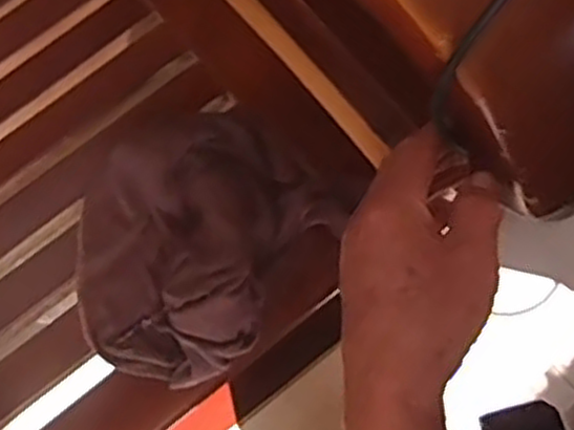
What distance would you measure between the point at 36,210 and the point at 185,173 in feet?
0.42

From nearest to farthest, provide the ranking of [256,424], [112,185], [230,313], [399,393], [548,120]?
1. [399,393]
2. [548,120]
3. [230,313]
4. [112,185]
5. [256,424]

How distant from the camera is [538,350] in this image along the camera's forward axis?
86.4 centimetres

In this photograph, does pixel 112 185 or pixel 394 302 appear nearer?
pixel 394 302

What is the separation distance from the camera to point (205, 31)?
61.9cm

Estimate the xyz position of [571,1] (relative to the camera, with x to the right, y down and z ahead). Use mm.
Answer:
(129, -97, 368)

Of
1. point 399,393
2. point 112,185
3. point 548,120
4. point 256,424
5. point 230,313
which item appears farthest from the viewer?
point 256,424

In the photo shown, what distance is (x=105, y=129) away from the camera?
598 millimetres

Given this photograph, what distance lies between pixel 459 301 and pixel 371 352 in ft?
0.14

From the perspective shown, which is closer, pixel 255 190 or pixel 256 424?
pixel 255 190

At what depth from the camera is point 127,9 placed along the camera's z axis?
25.07 inches

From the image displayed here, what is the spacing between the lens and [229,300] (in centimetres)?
51.4

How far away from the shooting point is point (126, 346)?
54.1cm

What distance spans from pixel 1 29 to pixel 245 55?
20.7cm

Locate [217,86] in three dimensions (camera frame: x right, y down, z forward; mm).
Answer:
(-53, -99, 610)

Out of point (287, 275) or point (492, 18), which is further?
point (287, 275)

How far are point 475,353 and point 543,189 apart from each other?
505mm

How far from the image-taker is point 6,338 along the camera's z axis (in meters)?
0.56

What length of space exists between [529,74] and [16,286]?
0.38 m

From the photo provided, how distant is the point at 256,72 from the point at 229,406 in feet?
0.94

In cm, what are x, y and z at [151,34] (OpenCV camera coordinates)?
(-10.6, -14.2, 62.4)

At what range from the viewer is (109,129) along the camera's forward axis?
59.9 centimetres

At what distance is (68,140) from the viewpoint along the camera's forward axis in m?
0.60
